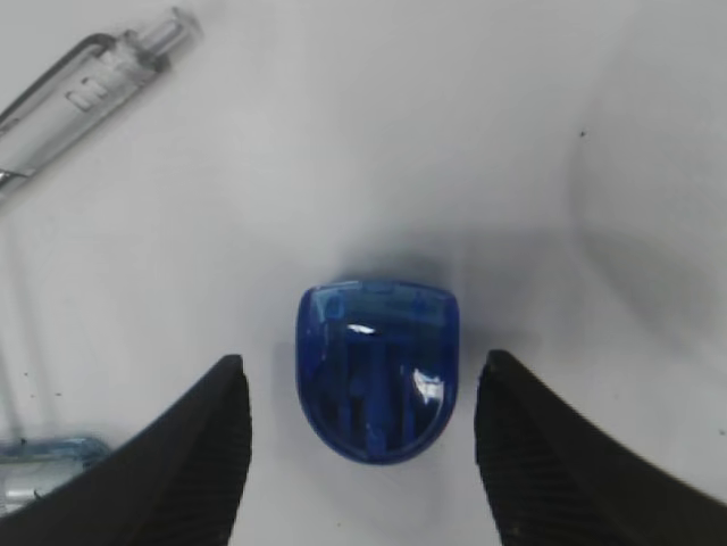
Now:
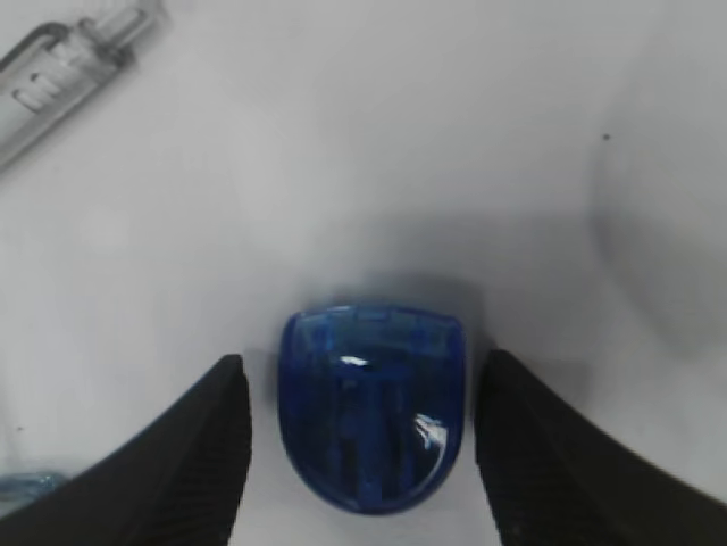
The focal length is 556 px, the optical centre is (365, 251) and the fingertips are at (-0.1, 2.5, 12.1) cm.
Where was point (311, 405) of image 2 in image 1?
[325, 367]
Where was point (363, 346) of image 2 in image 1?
[371, 315]
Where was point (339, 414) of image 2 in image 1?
[349, 375]
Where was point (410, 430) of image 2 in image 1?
[412, 388]
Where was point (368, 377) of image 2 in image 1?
[375, 342]
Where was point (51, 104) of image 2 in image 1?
[98, 104]
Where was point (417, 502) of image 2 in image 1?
[418, 452]
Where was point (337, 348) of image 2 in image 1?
[348, 317]
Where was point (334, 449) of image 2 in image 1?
[345, 407]
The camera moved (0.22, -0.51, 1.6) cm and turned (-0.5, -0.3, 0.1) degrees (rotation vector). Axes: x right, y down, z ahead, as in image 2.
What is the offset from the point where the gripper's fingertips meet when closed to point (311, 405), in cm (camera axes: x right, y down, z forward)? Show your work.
Same point in image 1: (325, 367)
Lens distortion: small
Corrected for the turn = (325, 367) rotated by (0.5, 0.3, -0.1) degrees = (328, 362)
Disparity in y = 362 - 405 = -43 px
Pixels from centre = 362 - 251 = 111 px
Depth = (focal length * move down - pixels from centre * move ahead) / disparity = (556 * (-0.51) - 111 * 1.6) / (-43) = (-283.56 - 177.6) / (-43) = -461.16 / (-43) = 10.7 cm
Right of the camera = (x - centre x) * depth / focal length = (311 - 365) * 10.7 / 556 = -1.0 cm
Down from the camera = (y - centre y) * depth / focal length = (405 - 251) * 10.7 / 556 = 3.0 cm
Offset = (right, down, depth) - fingertips = (-1.0, 3.0, 10.7) - (-0.1, 2.5, 12.1) = (-0.9, 0.5, -1.4) cm
Between the fingers? yes
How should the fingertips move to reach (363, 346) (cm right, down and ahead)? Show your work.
Same point in image 1: (371, 315)
Lens distortion: small
Corrected for the turn = (371, 315) rotated by (0.5, 0.3, -0.1) degrees = (374, 310)
Disparity in y = 310 - 346 = -36 px
Pixels from centre = 310 - 251 = 59 px
Depth = (focal length * move down - pixels from centre * move ahead) / disparity = (556 * (-0.51) - 59 * 1.6) / (-36) = (-283.56 - 94.4) / (-36) = -377.96 / (-36) = 10.5 cm
Right of the camera = (x - centre x) * depth / focal length = (363 - 365) * 10.5 / 556 = 0.0 cm
Down from the camera = (y - centre y) * depth / focal length = (346 - 251) * 10.5 / 556 = 1.8 cm
Offset = (right, down, depth) - fingertips = (0.0, 1.8, 10.5) - (-0.1, 2.5, 12.1) = (0.1, -0.7, -1.6) cm
Between the fingers? maybe
